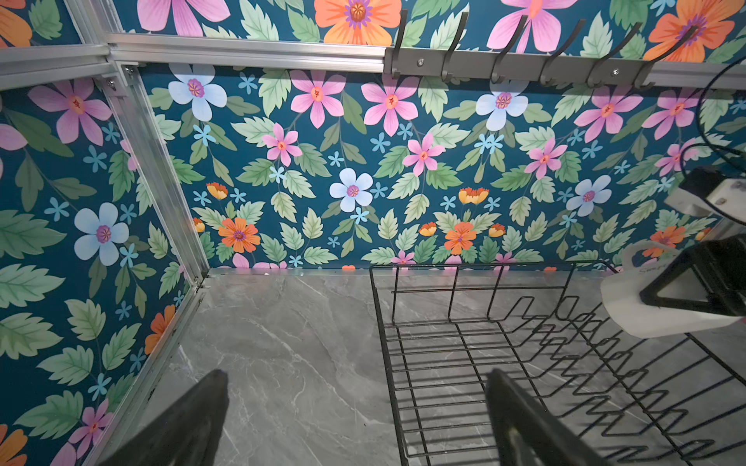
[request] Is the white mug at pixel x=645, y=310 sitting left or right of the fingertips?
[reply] right
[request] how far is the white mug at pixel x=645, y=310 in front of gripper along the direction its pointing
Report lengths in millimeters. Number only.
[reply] 181
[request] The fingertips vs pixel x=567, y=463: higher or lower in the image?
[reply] higher
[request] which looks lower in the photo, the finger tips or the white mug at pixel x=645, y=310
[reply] the finger tips
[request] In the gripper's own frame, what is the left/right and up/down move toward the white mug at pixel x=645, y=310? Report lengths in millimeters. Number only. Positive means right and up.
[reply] [355, -131]
